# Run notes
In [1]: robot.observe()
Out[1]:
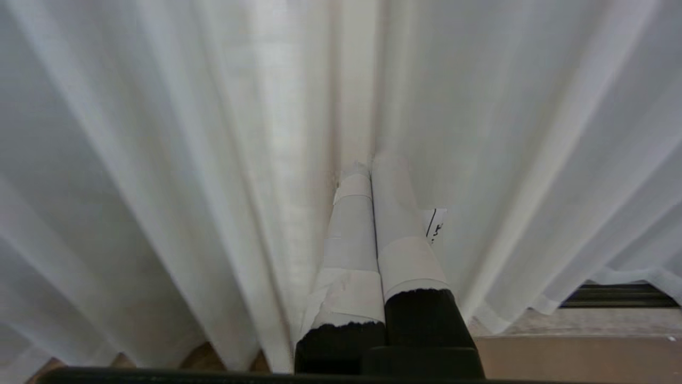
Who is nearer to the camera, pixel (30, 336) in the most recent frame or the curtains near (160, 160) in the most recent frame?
The curtains near (160, 160) in the most recent frame.
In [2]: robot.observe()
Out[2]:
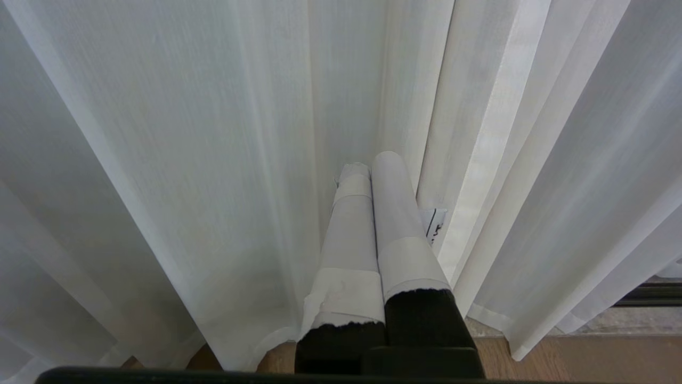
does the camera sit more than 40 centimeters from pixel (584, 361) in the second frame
Yes.
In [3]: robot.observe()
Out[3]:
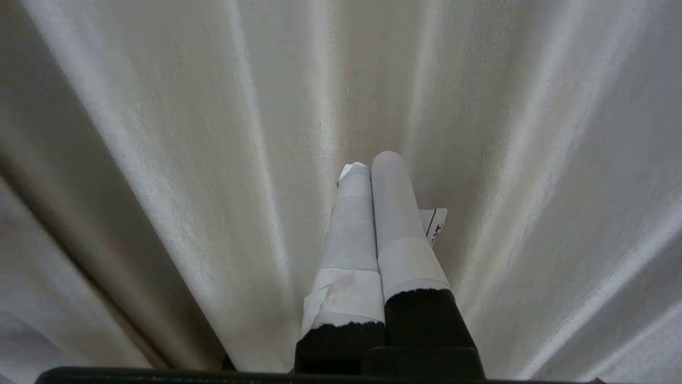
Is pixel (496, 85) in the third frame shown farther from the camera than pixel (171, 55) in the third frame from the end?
Yes.
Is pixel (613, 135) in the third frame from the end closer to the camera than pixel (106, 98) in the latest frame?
No.
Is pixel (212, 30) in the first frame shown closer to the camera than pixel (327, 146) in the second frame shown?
Yes.
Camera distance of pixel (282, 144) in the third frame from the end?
36.0 centimeters.
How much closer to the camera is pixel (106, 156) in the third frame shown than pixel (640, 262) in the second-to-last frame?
24.8 centimeters.
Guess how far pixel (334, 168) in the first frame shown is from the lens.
40.3 centimeters.
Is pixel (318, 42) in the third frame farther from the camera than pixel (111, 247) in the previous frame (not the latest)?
No.
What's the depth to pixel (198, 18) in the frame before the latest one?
35.1 centimeters.
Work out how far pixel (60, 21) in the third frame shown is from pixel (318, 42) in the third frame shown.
23.6 centimeters.
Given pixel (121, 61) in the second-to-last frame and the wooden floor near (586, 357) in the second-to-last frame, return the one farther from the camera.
The wooden floor near (586, 357) in the second-to-last frame.
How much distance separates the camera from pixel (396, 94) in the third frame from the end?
43.0 centimeters.
